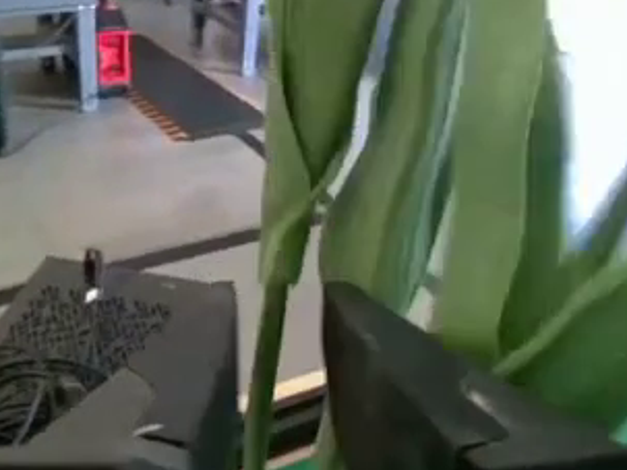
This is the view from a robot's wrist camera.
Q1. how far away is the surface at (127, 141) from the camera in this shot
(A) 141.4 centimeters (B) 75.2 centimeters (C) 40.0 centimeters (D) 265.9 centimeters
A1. D

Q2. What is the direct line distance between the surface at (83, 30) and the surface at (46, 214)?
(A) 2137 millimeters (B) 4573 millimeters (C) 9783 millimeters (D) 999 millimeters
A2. D

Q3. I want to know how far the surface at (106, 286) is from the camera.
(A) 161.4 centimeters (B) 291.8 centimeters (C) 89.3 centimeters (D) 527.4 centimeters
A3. C

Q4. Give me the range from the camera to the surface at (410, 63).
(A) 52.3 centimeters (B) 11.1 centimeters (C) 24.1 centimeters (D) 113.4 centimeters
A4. B

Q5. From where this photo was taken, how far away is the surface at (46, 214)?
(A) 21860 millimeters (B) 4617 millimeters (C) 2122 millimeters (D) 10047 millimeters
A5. C

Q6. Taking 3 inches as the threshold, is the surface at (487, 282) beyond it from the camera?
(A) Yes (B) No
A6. A

